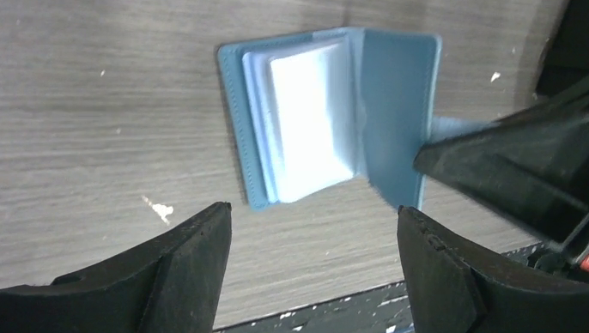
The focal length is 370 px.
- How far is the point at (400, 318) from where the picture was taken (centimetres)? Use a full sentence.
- The distance from the camera to the point at (400, 318) is 36.0 cm.
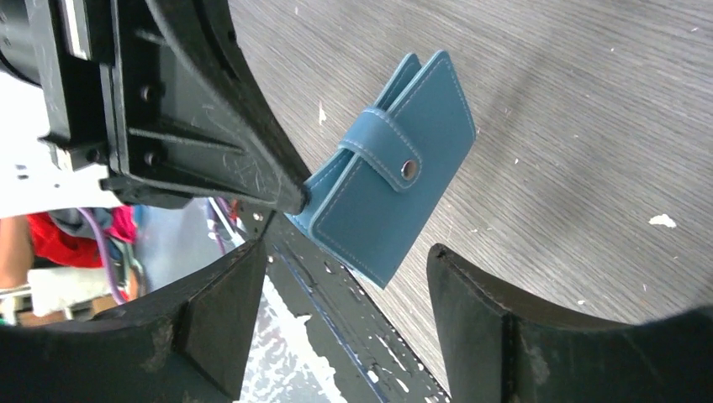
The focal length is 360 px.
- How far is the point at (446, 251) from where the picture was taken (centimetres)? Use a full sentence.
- The distance from the camera to the point at (446, 251) is 12.9 cm.
